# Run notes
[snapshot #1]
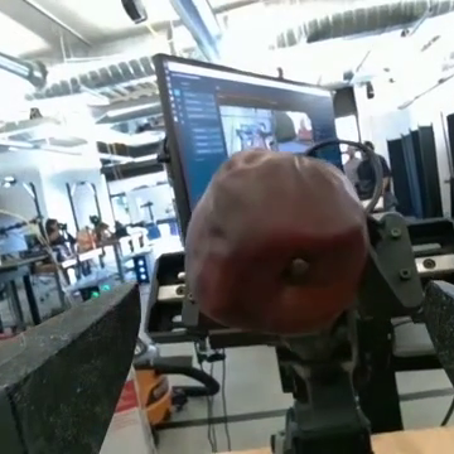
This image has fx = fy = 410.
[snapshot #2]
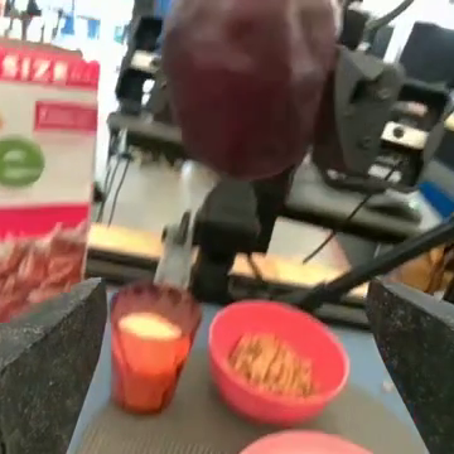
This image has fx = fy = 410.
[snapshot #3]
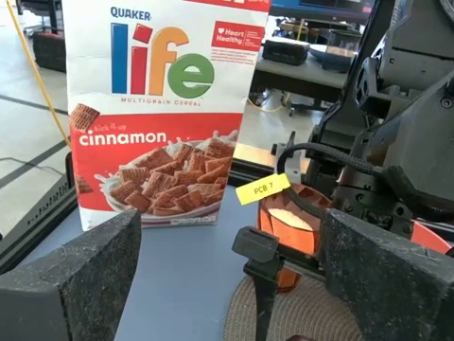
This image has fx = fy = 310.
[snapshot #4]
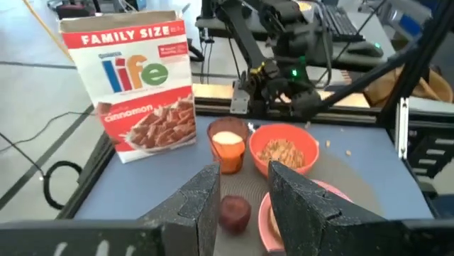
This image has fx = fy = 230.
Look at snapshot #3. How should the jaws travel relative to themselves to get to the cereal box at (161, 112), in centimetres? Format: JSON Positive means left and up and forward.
{"left_cm": 6, "up_cm": 0, "forward_cm": 25}
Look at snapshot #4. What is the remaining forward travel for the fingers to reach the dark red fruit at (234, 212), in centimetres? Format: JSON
{"answer_cm": 22}
